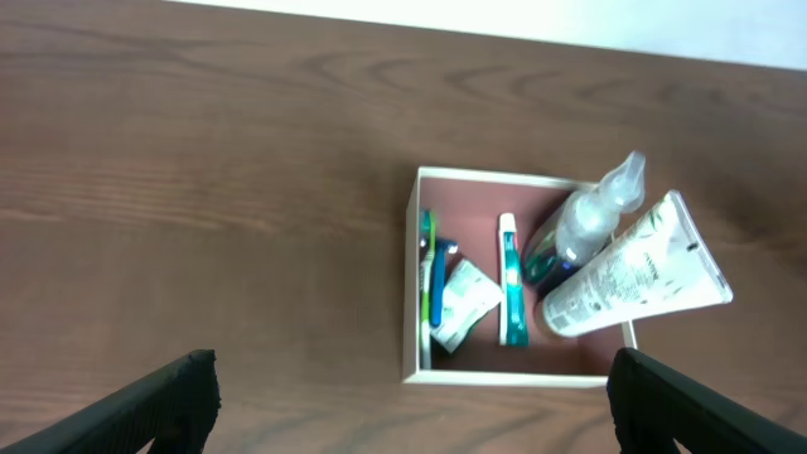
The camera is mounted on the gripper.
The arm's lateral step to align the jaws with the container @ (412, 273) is 0.6 cm to the right.
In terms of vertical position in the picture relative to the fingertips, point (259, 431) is further down.
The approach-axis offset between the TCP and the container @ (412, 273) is 25.4 cm.
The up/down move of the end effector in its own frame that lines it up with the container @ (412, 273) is 13.4 cm down.
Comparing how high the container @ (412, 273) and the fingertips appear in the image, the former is higher.
